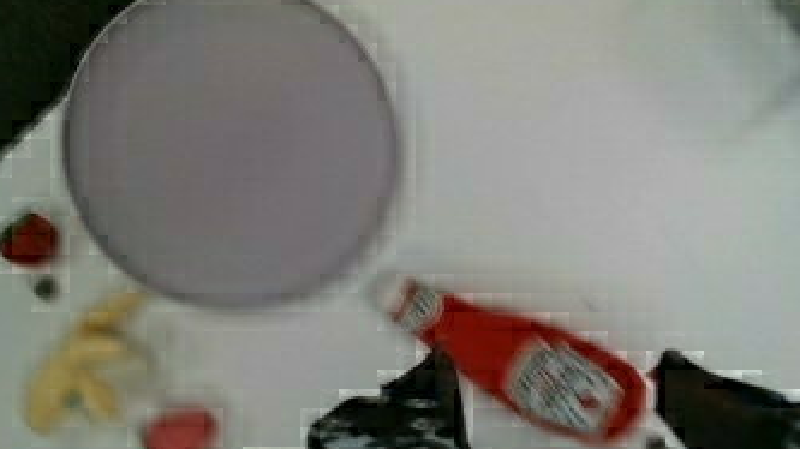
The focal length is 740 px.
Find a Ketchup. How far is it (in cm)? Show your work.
Location: (572, 390)
Endpoints: (387, 308), (639, 416)
Apparent size = sqrt((639 - 387)**2 + (416 - 308)**2) = 274 px
Real size ~ 19.4 cm
Distance = focal length * real size / apparent size = 740 * 19.4 / 274 = 52.4 cm
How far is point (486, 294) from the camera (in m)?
0.557
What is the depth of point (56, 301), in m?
0.553
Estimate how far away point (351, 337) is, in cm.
55.5
